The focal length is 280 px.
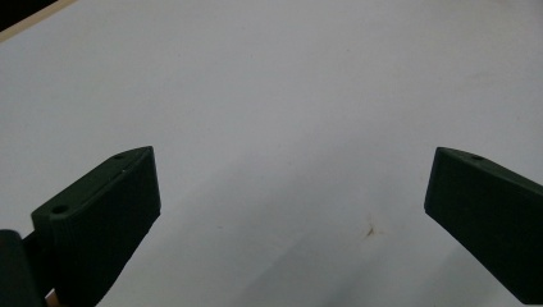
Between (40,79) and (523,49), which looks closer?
(523,49)

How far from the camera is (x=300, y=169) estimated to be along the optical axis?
0.505 ft

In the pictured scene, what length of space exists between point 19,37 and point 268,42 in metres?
0.278

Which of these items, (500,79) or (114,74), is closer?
(500,79)

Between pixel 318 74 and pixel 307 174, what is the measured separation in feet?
0.246

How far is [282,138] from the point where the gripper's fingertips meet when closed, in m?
0.056

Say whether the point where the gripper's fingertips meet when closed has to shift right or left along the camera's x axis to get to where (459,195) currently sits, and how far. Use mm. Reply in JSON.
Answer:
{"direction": "right", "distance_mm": 45}

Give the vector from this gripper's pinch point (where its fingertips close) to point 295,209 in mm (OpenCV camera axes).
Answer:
(2, 27, 32)

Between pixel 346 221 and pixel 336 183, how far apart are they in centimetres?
2.1

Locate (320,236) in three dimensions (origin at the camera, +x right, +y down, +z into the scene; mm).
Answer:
(24, 40, 134)

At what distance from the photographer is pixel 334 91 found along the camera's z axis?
178mm

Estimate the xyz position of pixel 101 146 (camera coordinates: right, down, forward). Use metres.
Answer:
(-0.118, -0.005, 0.192)

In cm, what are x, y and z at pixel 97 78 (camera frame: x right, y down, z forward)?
(-14.6, -6.3, 23.2)

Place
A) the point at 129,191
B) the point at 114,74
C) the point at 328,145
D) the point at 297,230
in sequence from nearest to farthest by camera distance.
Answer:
the point at 129,191 → the point at 297,230 → the point at 328,145 → the point at 114,74

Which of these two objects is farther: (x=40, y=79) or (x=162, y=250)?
(x=40, y=79)

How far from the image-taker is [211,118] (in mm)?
186

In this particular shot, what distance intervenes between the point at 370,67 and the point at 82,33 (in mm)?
277

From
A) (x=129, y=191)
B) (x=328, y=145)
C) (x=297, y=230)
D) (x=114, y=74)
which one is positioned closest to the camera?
(x=129, y=191)

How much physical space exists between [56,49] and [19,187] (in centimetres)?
15.4

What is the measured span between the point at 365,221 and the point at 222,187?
0.078 m

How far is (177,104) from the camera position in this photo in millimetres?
198

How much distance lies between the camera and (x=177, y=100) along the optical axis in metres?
0.200

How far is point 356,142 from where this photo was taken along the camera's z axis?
15.6cm

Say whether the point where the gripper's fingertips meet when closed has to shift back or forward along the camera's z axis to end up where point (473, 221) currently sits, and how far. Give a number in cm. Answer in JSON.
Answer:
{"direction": "back", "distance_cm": 3.5}

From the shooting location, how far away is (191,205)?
0.510 feet

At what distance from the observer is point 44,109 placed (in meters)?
0.226

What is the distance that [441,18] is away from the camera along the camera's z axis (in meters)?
0.194
